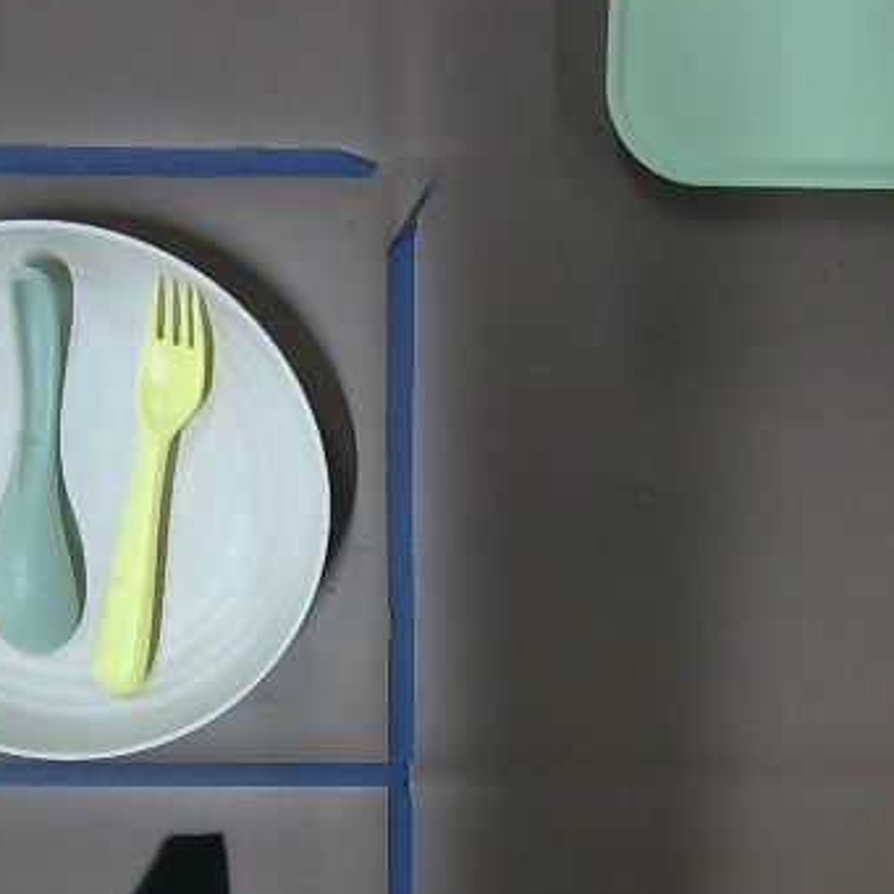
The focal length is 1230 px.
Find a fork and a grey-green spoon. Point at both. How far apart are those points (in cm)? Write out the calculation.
Fork: at (171, 378), depth ~ 44.2 cm
Grey-green spoon: at (32, 583), depth ~ 46.2 cm
Gap in the image plane ~ 9.5 cm
Depth gap = 46.2 - 44.2 = 2.0 cm
Distance = sqrt(gap in the image plane**2 + depth gap**2) = sqrt(9.5**2 + 2.0**2) = 9.7 cm
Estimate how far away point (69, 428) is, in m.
0.458
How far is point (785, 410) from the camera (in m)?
0.461
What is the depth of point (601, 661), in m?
0.485
